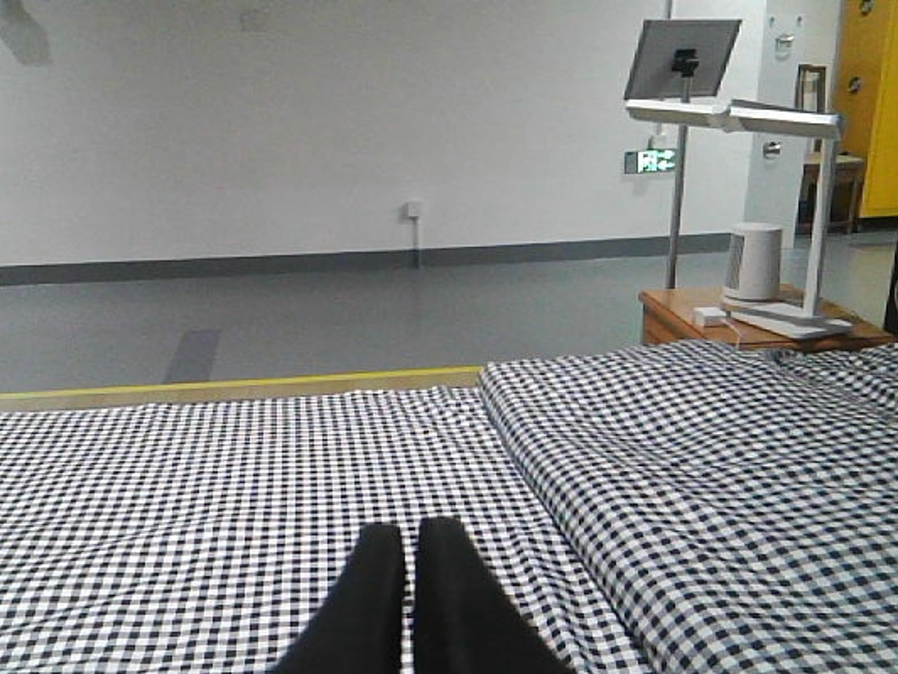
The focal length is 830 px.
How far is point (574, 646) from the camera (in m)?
0.821
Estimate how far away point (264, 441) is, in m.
1.336
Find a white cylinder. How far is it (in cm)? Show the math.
Pixel: (753, 279)
Edges: (751, 300), (755, 224)
Apparent span = √((755 − 751)² + (300 − 224)²) = 76 px
Actual span ≈ 17.8 cm
Distance = focal length × actual span / apparent span = 830 × 17.8 / 76 = 194.4 cm
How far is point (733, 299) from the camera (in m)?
2.009
